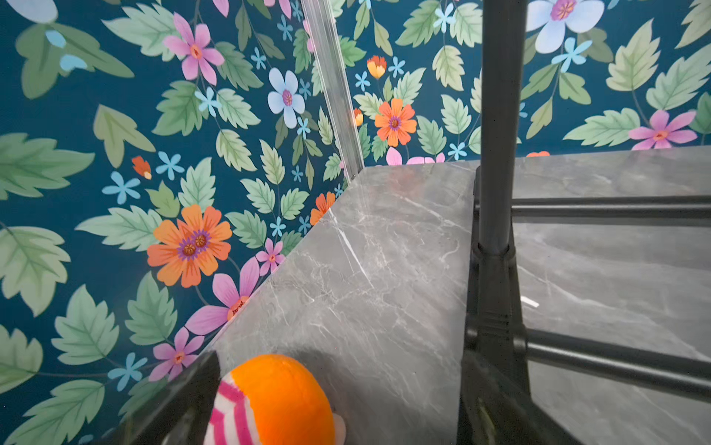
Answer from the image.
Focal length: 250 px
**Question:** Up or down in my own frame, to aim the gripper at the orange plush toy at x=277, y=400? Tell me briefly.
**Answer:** It's down in the gripper's frame.

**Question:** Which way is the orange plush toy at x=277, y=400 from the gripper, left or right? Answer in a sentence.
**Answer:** Aligning the TCP with the orange plush toy at x=277, y=400 requires a shift to the left.

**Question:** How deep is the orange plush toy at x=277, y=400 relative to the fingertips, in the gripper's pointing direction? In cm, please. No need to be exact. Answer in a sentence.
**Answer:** The approach depth from the fingertips to the orange plush toy at x=277, y=400 is about 2cm.

